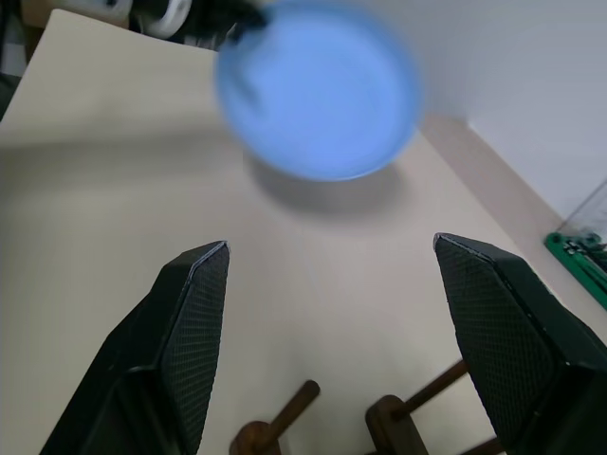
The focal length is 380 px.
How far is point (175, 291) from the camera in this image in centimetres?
6.9

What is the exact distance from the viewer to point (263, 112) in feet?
1.153

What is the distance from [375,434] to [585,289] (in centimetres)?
42.2

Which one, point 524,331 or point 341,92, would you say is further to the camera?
point 341,92

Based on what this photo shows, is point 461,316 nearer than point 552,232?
Yes

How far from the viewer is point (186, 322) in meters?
0.067

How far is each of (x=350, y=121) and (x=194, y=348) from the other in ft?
1.055

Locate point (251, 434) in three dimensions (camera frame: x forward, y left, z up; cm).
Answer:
(20.3, 2.6, -11.4)

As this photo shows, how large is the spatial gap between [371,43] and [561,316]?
34.7cm

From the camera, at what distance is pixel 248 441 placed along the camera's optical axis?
201 millimetres

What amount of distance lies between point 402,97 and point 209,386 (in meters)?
0.340

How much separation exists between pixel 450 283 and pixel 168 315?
0.068 meters

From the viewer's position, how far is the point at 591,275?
1.629 ft

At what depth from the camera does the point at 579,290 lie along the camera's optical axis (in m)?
0.485

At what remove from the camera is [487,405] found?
7.6 cm

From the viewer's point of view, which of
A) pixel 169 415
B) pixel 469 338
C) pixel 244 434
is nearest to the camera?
pixel 169 415

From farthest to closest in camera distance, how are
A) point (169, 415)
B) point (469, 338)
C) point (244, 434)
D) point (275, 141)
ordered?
point (275, 141) > point (244, 434) > point (469, 338) > point (169, 415)

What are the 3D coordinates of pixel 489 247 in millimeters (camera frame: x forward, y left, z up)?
(83, -42, -5)

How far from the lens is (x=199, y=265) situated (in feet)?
0.254

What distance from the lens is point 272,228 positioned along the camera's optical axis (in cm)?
35.1

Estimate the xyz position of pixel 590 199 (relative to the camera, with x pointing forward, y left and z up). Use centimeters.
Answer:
(56.2, -44.2, 4.1)

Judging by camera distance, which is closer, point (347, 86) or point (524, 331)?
point (524, 331)

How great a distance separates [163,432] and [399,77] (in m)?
0.364
